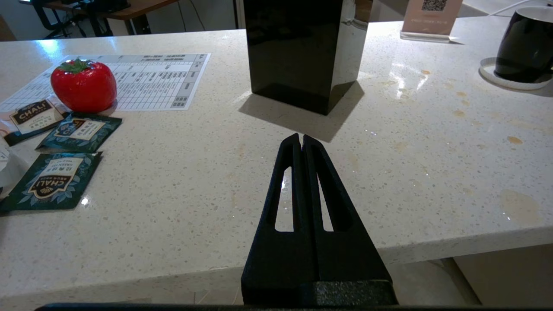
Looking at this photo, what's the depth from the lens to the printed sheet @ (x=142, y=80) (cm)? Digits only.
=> 50.0
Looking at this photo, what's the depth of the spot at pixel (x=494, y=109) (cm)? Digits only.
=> 41.8
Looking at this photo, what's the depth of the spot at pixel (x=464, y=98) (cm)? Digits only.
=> 44.1
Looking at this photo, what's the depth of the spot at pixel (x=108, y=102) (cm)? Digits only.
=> 42.3
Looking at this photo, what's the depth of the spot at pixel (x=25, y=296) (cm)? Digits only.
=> 23.6
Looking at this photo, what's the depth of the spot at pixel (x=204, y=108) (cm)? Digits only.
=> 43.1
